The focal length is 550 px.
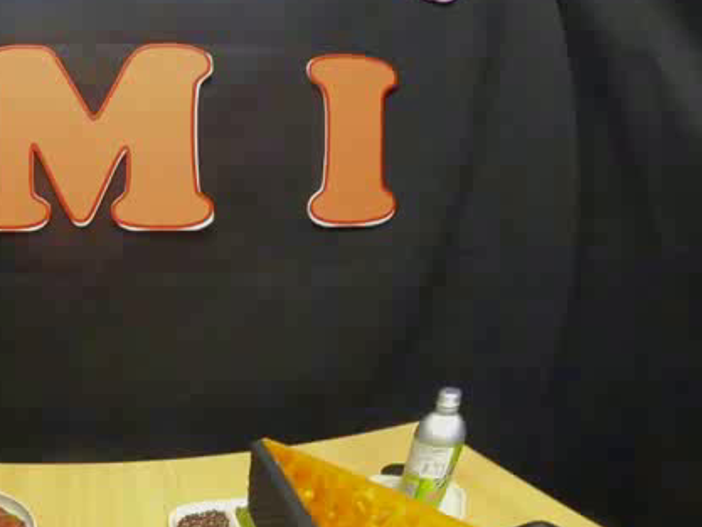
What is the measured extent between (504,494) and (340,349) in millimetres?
406

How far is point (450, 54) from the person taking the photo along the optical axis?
3.162 feet

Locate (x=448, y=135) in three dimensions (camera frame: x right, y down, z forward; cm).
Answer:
(19.0, -25.1, 97.5)

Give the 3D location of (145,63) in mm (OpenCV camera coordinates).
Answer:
(-283, -342, 723)

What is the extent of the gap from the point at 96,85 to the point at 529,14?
88.4cm

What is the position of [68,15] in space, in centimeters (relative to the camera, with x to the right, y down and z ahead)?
(-38.9, -43.1, 66.5)

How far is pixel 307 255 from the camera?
2.892 feet

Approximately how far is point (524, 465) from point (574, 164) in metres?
0.736

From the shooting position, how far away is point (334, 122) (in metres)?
0.870

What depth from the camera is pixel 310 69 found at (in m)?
0.843

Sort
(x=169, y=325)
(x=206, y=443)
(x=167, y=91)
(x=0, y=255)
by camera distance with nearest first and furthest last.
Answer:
(x=0, y=255), (x=167, y=91), (x=169, y=325), (x=206, y=443)

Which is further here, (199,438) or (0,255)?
(199,438)

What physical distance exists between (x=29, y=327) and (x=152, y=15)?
58.4 cm

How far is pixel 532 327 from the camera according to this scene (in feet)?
3.665

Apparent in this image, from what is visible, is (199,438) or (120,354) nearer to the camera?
(120,354)

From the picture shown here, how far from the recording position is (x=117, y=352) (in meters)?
0.771

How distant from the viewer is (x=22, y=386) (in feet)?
2.353

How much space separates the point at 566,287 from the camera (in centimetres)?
113.8

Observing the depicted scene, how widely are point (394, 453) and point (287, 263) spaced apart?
0.378m

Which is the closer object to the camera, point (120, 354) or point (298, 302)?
point (120, 354)

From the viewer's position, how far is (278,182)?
84.2cm

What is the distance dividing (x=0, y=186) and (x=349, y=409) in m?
0.725

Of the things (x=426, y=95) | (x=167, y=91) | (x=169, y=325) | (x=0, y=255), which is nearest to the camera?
(x=0, y=255)
